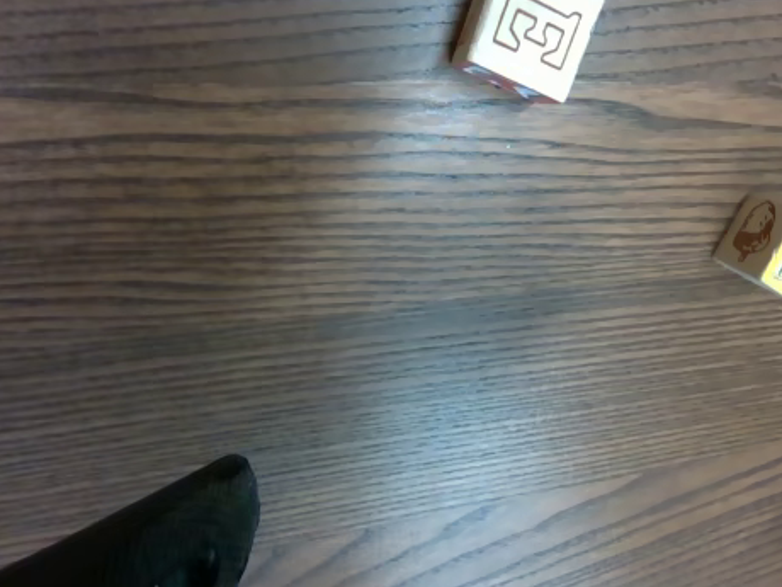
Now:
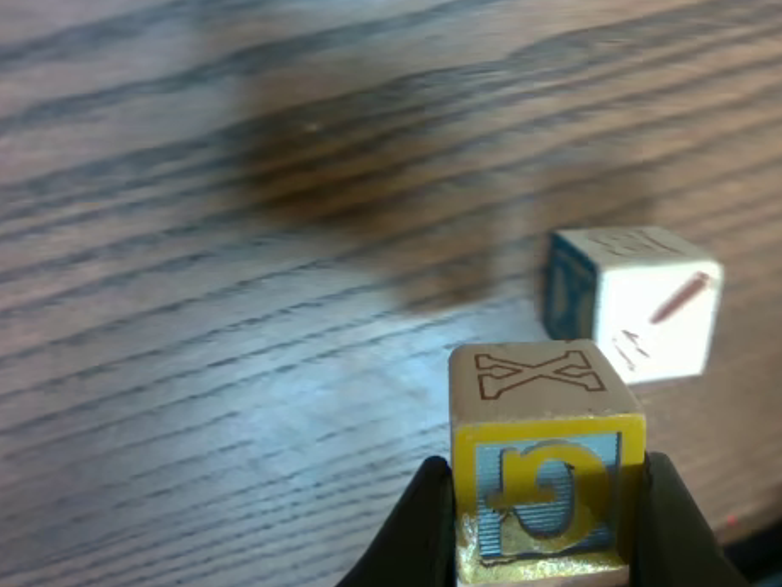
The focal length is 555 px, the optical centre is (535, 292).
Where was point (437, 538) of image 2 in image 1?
on the gripper
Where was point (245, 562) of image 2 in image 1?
out of view
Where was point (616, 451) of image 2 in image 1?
moved
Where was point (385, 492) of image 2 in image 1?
out of view
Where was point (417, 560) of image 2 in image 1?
on the gripper
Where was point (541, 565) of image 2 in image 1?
out of view
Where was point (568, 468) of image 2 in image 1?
out of view
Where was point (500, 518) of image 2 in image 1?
out of view
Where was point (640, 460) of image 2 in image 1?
on the gripper
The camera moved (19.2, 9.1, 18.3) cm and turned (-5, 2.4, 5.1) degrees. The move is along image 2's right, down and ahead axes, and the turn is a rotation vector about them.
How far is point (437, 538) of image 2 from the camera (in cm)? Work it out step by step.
Same point in image 1: it moves with the camera, so can't triangulate
Depth ≈ 7.2 cm
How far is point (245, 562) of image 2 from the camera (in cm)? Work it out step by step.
Same point in image 1: out of view, so can't triangulate
Depth ≈ 14.7 cm
